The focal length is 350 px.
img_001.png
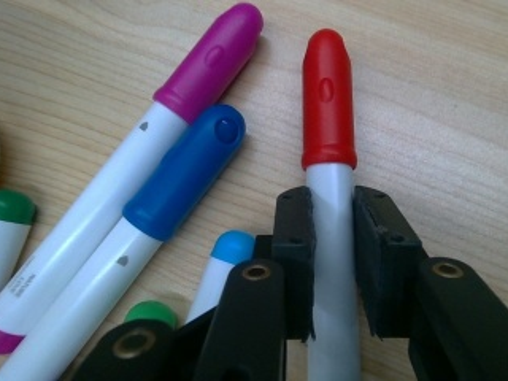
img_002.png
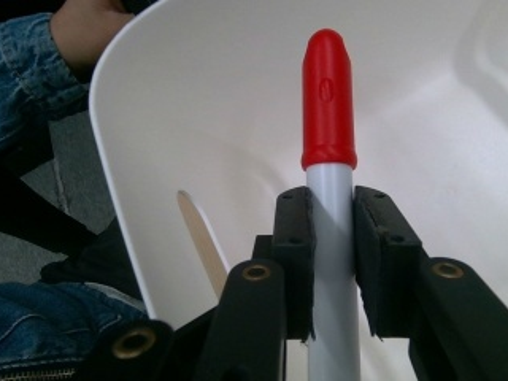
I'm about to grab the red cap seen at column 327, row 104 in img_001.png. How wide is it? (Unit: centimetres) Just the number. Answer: 1.3
